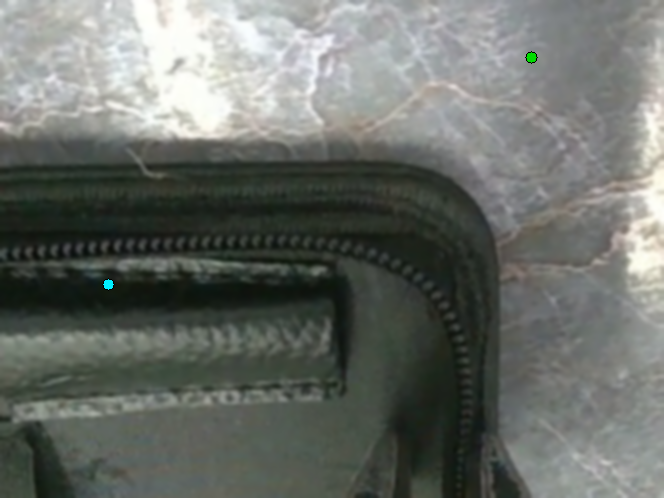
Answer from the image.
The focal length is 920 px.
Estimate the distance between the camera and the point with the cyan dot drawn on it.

The range from the camera to the point with the cyan dot drawn on it is 14.3 centimeters.

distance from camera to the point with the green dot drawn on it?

The depth of the point with the green dot drawn on it is 12.4 centimeters.

